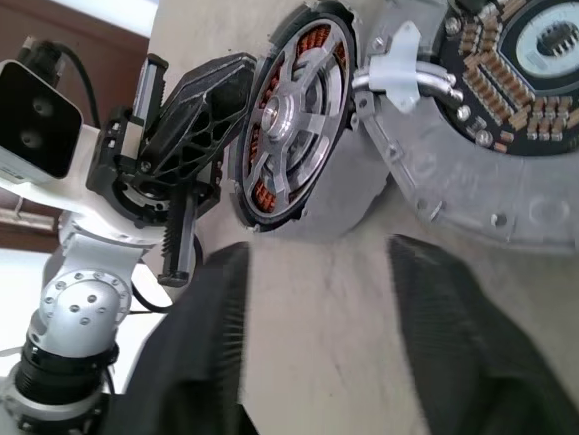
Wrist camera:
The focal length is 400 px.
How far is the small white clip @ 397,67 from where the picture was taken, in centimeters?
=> ~12.3 cm
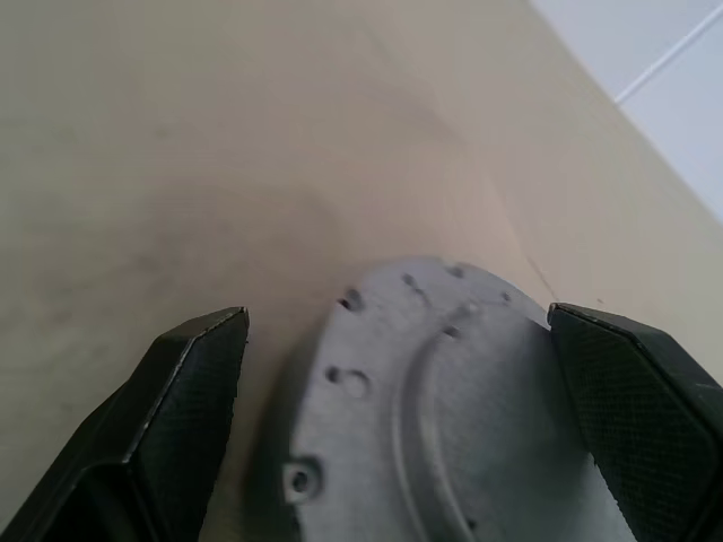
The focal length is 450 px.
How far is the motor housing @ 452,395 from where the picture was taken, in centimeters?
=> ~8.0 cm
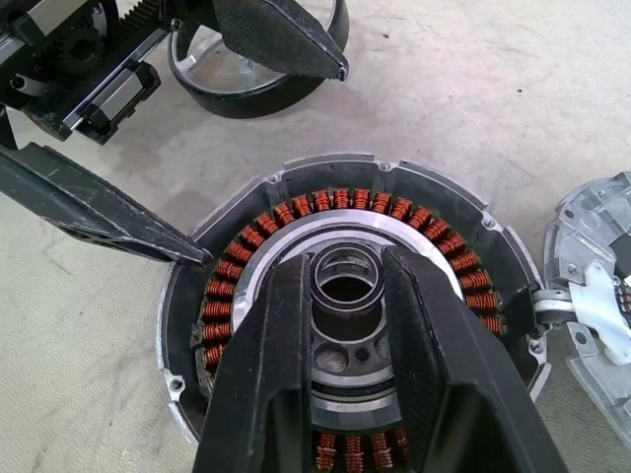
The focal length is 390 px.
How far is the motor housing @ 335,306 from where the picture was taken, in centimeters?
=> ~9.6 cm
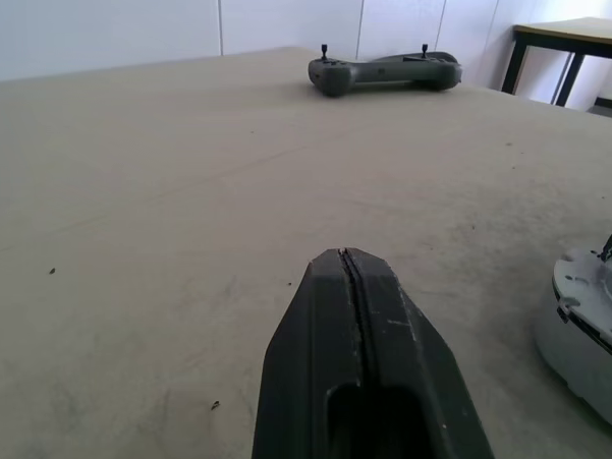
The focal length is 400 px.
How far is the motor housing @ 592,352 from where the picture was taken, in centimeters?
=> ~13.6 cm
